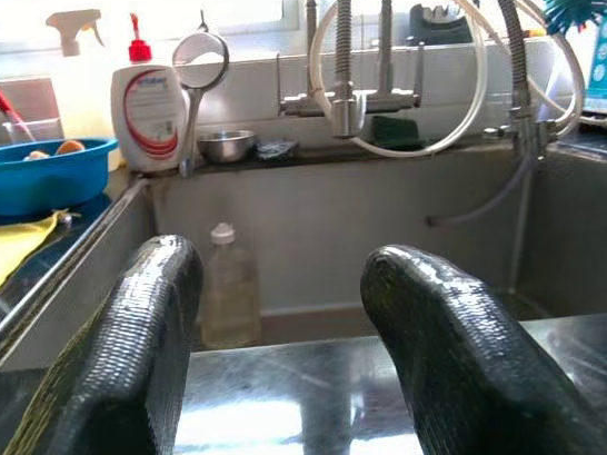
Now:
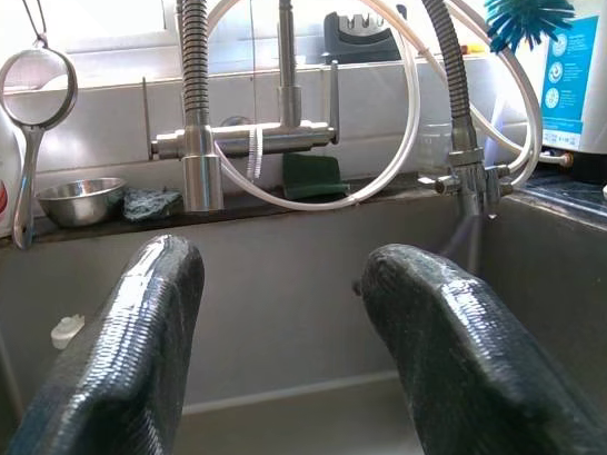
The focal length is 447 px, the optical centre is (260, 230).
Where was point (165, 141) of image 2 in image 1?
[291, 102]
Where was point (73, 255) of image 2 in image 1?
[220, 183]
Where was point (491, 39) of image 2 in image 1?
[548, 25]
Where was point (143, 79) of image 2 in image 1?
[277, 55]
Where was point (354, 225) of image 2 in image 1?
[429, 171]
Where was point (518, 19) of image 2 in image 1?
[568, 10]
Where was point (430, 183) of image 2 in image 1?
[494, 131]
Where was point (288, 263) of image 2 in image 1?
[376, 198]
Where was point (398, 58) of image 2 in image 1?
[470, 41]
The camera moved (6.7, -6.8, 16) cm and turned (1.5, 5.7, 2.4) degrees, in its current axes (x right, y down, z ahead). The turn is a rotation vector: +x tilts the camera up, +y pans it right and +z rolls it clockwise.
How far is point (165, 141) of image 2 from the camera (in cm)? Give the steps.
Same point in image 1: (291, 102)
Lens distortion: small
Corrected for the turn = (291, 102) rotated by (-1.5, -5.7, -2.4) degrees = (241, 114)
Parallax in x = 241 - 165 = 76 px
Pixels from centre = 241 - 260 = -19 px
Depth = (focal length · move right - pixels from centre · move ahead) / parallax = (447 · 6.7 - (-19) · 16) / 76 = (2994.9 - (-304)) / 76 = 3298.9 / 76 = 43.4 cm
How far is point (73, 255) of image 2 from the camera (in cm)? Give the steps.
Same point in image 1: (220, 183)
Lens distortion: small
Corrected for the turn = (220, 183) rotated by (-1.5, -5.7, -2.4) degrees = (173, 197)
Parallax in x = 173 - 73 = 100 px
Pixels from centre = 173 - 260 = -87 px
Depth = (focal length · move right - pixels from centre · move ahead) / parallax = (447 · 6.7 - (-87) · 16) / 100 = (2994.9 - (-1392)) / 100 = 4386.9 / 100 = 43.9 cm
